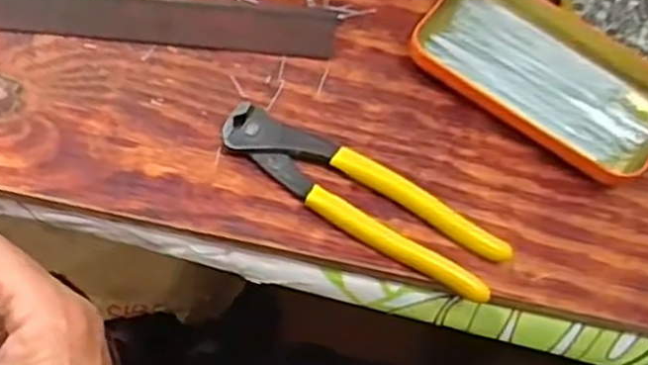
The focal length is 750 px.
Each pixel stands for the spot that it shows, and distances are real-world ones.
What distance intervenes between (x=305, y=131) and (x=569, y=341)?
0.190 meters

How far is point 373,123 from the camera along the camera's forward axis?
46.1 centimetres

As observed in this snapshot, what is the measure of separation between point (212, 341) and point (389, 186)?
2.362 ft

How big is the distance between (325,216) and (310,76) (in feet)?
0.303

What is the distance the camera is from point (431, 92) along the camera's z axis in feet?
1.549

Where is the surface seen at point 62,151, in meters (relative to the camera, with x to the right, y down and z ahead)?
(-0.149, -0.019, 0.414)

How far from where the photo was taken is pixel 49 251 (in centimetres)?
123.1

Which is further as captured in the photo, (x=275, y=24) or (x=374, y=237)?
(x=275, y=24)

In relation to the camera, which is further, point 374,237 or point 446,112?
point 446,112

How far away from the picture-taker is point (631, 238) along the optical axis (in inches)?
17.87

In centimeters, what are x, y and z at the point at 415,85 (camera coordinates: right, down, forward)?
(4.9, -5.5, 47.3)

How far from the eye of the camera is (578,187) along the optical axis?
1.523 ft

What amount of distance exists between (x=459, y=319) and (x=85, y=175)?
8.96 inches

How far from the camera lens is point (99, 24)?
45.0 cm

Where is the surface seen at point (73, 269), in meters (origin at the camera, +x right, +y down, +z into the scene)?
(-0.421, 0.143, 1.205)

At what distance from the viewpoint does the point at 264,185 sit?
429 mm

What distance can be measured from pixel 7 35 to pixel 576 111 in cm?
33.8

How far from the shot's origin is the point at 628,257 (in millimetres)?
448

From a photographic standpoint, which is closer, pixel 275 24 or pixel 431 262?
pixel 431 262

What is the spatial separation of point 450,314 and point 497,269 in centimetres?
3.6

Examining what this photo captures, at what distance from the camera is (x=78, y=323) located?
244 mm
